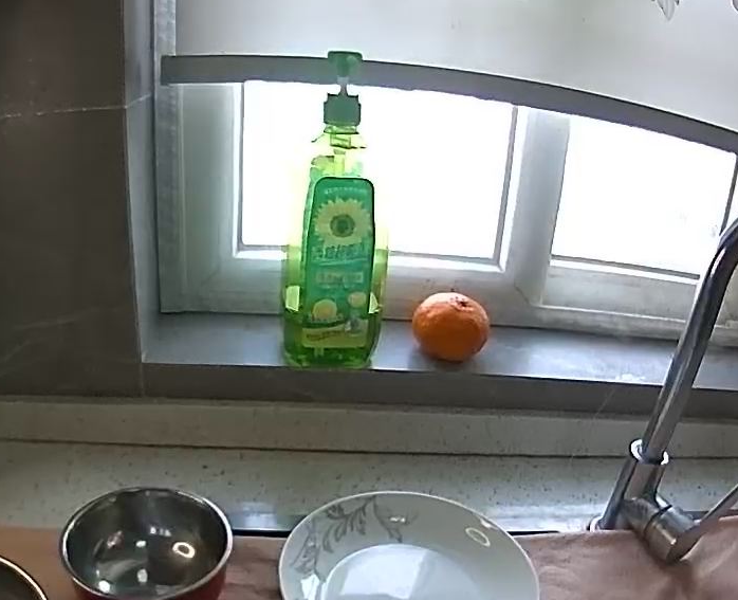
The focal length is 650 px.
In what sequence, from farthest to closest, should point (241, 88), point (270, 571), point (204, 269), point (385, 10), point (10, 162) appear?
point (204, 269)
point (241, 88)
point (385, 10)
point (10, 162)
point (270, 571)

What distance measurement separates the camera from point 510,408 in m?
0.642

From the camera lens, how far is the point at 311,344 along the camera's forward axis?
58.7 centimetres

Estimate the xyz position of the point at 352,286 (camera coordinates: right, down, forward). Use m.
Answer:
(-0.014, -0.012, 0.571)

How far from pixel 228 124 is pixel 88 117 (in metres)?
0.168

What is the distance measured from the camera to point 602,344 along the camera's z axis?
0.728 metres

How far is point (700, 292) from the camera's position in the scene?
0.443m

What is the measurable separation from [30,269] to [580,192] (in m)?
0.612

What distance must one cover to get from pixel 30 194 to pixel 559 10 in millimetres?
508

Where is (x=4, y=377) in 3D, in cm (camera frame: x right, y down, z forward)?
(-35.5, 6.6, 56.4)

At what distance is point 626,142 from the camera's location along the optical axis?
0.738 metres

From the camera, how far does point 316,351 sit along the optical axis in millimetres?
597

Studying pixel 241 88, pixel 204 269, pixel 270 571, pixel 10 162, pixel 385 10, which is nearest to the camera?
pixel 270 571

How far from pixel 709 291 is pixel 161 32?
19.17 inches

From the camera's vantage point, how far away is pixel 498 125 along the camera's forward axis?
26.78 inches

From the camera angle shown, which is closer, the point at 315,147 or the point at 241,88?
the point at 315,147

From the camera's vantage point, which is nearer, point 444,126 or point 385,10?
point 385,10

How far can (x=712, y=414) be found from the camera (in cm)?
67.9

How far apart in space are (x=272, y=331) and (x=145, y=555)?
303mm

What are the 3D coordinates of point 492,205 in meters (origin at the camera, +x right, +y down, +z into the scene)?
(0.139, -0.107, 0.718)

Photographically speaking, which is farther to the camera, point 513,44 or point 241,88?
point 241,88

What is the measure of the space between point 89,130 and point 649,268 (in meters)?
0.681

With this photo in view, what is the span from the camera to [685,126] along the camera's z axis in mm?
618
